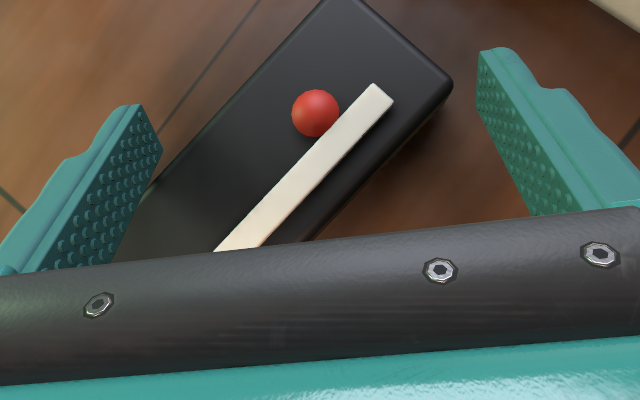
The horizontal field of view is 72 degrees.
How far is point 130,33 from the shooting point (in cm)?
17.9

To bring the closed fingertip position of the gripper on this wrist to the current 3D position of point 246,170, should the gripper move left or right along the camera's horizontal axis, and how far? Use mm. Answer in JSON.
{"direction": "left", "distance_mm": 21}

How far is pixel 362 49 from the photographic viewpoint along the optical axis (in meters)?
0.147

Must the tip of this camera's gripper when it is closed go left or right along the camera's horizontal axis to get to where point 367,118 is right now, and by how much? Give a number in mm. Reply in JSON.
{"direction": "right", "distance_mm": 19}

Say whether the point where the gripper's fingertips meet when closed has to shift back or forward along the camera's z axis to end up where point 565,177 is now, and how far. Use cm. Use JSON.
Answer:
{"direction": "back", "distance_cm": 6.1}

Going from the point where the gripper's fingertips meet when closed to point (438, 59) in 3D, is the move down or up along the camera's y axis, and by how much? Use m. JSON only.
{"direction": "up", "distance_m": 0.020}

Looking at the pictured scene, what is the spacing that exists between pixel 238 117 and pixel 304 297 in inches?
4.03

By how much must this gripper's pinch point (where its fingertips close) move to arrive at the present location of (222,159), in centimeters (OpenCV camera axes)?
(-2.9, 1.9, 0.1)

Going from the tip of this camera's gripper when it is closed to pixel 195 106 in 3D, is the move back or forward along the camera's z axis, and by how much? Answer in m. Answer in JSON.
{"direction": "forward", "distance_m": 0.024}

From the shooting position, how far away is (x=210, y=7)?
0.175m

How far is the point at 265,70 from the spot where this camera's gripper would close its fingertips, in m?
0.019

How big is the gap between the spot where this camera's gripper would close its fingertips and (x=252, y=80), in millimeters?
21

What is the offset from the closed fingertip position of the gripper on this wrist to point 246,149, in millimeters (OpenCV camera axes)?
(-21, 15, 0)

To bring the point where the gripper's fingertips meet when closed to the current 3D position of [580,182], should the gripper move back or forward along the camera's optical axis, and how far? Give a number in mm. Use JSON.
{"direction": "back", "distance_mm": 62}

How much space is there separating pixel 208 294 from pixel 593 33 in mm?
165

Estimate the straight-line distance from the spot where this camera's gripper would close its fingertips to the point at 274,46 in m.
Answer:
0.038

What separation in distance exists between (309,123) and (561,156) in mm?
75

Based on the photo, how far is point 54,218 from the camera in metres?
0.106

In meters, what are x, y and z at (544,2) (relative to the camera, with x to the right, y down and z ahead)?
(0.082, -0.072, 0.160)

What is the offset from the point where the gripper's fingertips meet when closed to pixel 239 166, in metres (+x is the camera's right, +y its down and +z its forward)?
(-0.023, 0.021, 0.000)
